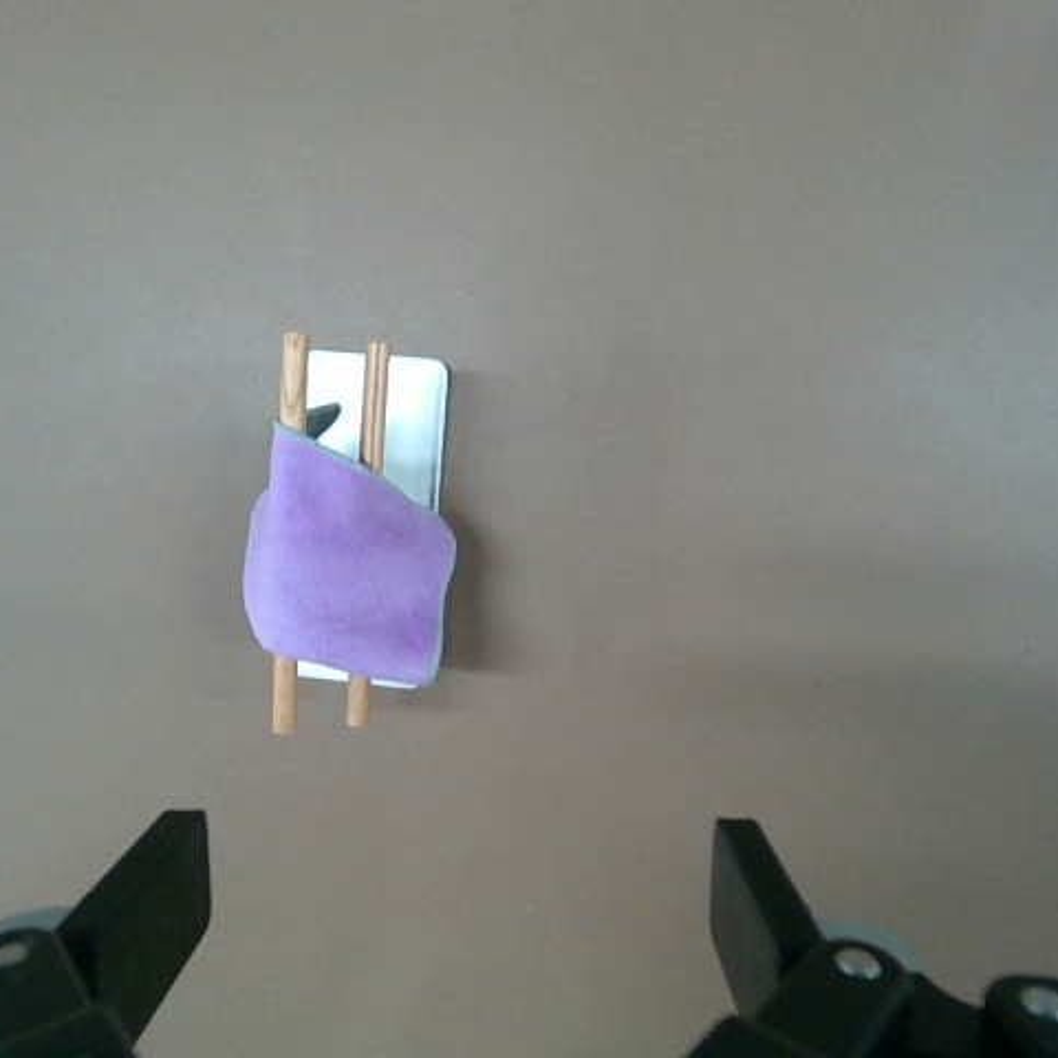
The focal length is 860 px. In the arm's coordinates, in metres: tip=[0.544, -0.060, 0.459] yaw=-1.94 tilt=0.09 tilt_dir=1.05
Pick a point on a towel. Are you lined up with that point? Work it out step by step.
Towel: pixel (349, 563)
Going straight down, the gripper lands at: (557, 576)
Offset right in the image ≈ -0.120 m
Offset up in the image ≈ 0.023 m
Image right, in the arm's axes = (cos(yaw), sin(yaw)) = (cos(-1.94), sin(-1.94)) = (-0.361, -0.933)
Image up, in the arm's axes = (-sin(yaw), cos(yaw)) = (0.933, -0.361)
Move = offset right · image right + offset up · image up = -0.120 · (-0.361, -0.933) + 0.023 · (0.933, -0.361) = (0.065, 0.104) m
New position = tip + move = (0.544, -0.060) + (0.065, 0.104) = (0.609, 0.044) m
Length of the move = √(0.065² + 0.104²) = 0.123 m
Lined up (within 0.02 m)? 0.123 ≥ 0.02, so no
